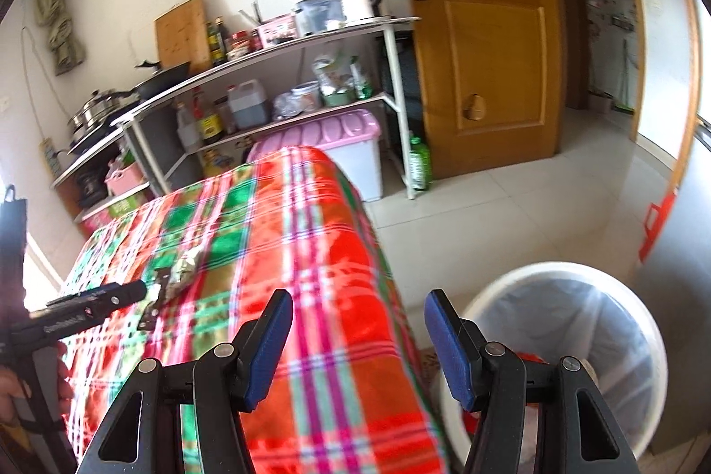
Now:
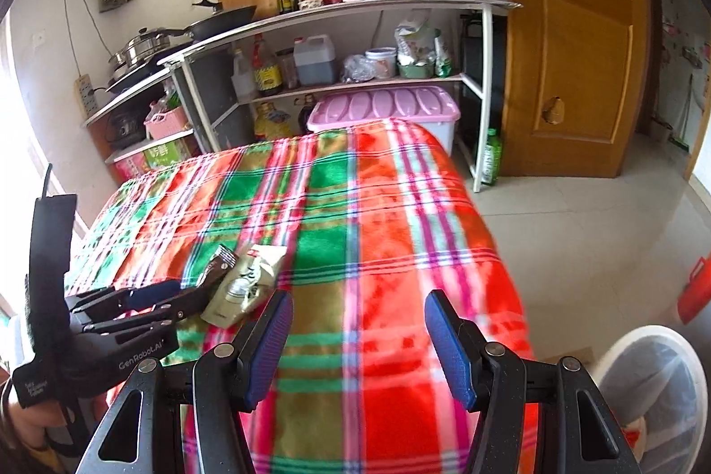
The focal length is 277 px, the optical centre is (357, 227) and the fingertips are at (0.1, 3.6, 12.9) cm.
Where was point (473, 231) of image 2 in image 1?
[330, 215]
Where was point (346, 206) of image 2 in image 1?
[245, 215]
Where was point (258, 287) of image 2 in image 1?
[185, 274]
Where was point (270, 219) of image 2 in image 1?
[197, 234]
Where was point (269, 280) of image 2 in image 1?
[191, 268]
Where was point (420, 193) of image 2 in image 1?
[296, 196]
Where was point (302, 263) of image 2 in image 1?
[213, 256]
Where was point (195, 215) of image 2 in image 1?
[149, 242]
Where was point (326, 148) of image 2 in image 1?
[239, 179]
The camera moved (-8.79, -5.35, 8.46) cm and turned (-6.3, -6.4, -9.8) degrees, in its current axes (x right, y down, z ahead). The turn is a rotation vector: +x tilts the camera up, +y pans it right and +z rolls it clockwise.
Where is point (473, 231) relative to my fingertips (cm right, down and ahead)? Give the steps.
Same point in image 1: (330, 215)
Lens distortion: too large to triangulate
Estimated depth ≈ 21.7 cm
Right of the camera ≈ 9.8 cm
Down from the camera ≈ 0.4 cm
Offset = (right, down, depth) − fingertips = (9.8, 0.4, 21.7) − (0.1, 3.6, 12.9) = (9.7, -3.2, 8.8) cm
Would closing now pinch that exact spot? no
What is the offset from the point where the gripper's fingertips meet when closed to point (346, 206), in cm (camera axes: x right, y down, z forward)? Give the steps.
Same point in image 1: (245, 215)
Lens distortion: too large to triangulate
Estimated depth ≈ 26.0 cm
Right of the camera = (x − centre x) × depth / focal length = (346 − 357) × 26.0 / 277 = -1.0 cm
Down from the camera = (y − centre y) × depth / focal length = (206 − 227) × 26.0 / 277 = -2.0 cm
Offset = (right, down, depth) − fingertips = (-1.0, -2.0, 26.0) − (0.1, 3.6, 12.9) = (-1.1, -5.6, 13.1) cm
Would closing now pinch that exact spot? no
